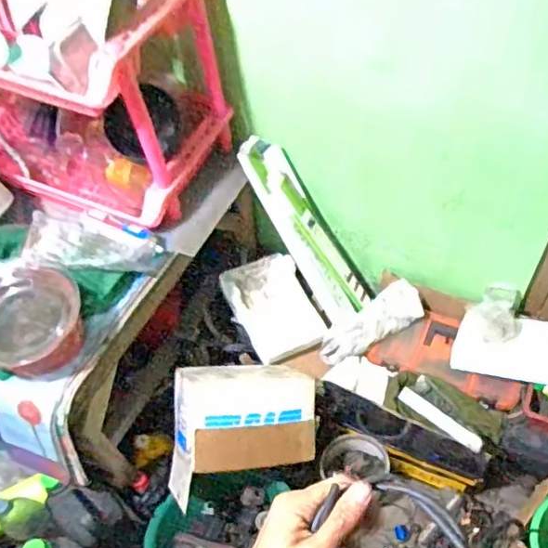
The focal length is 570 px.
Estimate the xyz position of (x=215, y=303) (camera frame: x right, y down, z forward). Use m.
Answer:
(-0.148, 0.091, 1.569)

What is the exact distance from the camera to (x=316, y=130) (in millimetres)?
1293

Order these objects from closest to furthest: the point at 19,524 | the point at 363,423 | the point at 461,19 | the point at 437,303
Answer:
1. the point at 461,19
2. the point at 19,524
3. the point at 363,423
4. the point at 437,303

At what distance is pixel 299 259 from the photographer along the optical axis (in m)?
1.394

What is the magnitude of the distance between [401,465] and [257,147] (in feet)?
2.692

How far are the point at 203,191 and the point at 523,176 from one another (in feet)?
2.255

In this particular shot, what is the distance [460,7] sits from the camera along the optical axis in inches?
39.13

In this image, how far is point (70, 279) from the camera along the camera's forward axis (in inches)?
43.66

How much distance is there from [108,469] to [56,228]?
53.1cm

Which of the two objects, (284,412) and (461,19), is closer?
(461,19)

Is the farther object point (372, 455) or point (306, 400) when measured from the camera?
point (372, 455)

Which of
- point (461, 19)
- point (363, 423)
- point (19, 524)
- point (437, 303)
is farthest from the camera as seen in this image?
point (437, 303)

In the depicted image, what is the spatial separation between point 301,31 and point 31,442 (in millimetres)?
911

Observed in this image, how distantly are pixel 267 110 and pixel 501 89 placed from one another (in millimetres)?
491

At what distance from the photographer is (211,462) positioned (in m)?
1.171

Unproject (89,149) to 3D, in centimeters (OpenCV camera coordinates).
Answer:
(-36.4, -23.5, 132.9)

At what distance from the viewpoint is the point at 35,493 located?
121.3cm

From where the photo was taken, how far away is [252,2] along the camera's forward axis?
3.877 feet

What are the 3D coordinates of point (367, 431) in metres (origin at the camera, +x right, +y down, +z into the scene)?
(0.233, 0.395, 1.361)

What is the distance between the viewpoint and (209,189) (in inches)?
53.93

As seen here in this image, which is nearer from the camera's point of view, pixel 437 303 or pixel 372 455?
pixel 372 455

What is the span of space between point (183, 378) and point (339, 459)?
442mm

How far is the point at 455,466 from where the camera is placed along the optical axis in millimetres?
1324
